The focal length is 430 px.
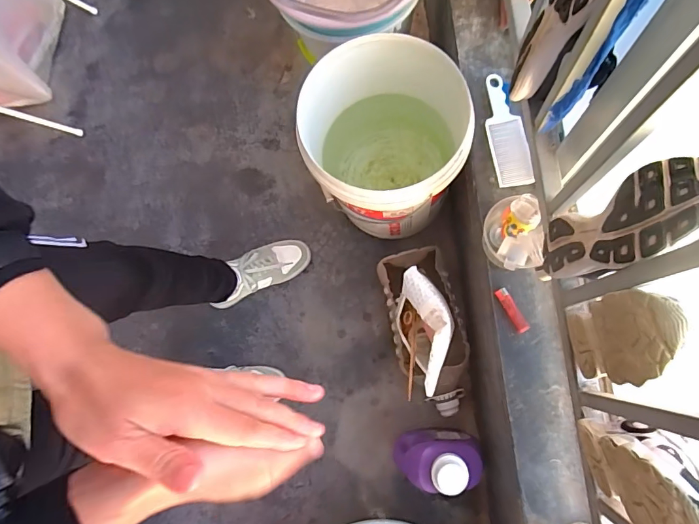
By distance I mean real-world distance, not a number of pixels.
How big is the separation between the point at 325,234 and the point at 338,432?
1.509 ft

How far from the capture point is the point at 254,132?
44.87 inches

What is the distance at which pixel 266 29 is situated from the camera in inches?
47.27

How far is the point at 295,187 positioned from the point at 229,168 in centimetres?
18.2

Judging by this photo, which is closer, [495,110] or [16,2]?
[495,110]

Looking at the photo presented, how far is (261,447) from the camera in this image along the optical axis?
0.961 ft

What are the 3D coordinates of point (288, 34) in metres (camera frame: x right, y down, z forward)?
(-0.158, -0.602, 1.168)

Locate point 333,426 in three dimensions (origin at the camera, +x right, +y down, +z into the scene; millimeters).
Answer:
(-33, 367, 973)

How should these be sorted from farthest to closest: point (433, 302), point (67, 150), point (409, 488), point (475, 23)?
1. point (67, 150)
2. point (409, 488)
3. point (475, 23)
4. point (433, 302)

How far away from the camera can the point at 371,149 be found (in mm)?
1014

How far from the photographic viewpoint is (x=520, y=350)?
68.4cm

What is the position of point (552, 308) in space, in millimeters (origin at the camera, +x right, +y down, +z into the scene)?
(338, 78, 690)

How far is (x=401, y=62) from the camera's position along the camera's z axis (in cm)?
79.5

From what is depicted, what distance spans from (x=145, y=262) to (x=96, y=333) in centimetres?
42.1

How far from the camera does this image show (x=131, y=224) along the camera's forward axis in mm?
1159

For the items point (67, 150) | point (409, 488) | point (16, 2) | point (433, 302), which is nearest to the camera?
point (433, 302)

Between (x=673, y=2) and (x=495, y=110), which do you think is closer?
(x=673, y=2)

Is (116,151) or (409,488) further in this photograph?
(116,151)

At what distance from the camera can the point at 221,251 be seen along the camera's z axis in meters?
1.095

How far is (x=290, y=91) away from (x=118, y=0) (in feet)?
1.801

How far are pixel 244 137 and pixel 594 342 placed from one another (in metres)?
0.956

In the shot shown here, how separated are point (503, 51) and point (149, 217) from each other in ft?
3.007

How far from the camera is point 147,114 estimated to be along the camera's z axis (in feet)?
3.879
